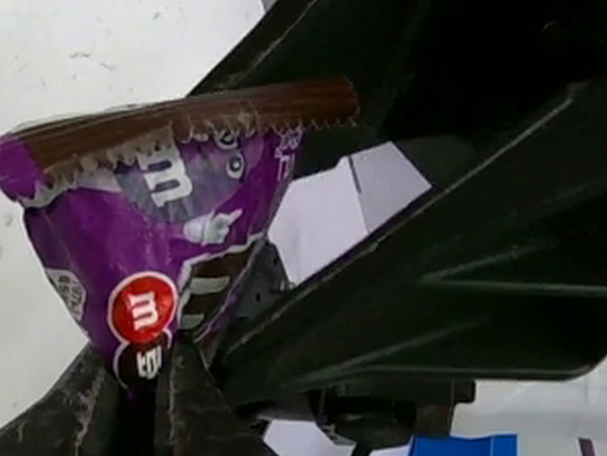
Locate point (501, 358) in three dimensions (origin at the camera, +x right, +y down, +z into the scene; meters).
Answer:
(0.037, 0.025, 0.160)

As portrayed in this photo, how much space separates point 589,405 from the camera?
0.431 meters

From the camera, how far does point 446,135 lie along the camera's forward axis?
0.619 feet

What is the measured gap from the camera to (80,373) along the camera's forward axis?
0.382 ft

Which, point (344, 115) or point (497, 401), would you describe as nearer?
point (344, 115)

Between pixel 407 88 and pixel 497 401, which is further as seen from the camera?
pixel 497 401

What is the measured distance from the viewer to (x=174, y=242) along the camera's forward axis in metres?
0.125

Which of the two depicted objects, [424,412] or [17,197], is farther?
[424,412]

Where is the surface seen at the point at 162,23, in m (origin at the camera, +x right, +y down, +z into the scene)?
(-0.085, -0.122, 0.480)

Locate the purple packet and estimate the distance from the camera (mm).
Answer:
(160,228), 123 mm

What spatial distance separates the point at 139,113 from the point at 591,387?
0.368 metres

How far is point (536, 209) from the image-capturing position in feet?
0.405

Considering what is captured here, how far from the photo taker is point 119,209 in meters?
0.119

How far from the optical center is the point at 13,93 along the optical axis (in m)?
0.351

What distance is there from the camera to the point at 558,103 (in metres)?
0.127

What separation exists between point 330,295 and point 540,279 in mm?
40

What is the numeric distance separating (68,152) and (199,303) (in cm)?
3.4

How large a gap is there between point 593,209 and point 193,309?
73mm
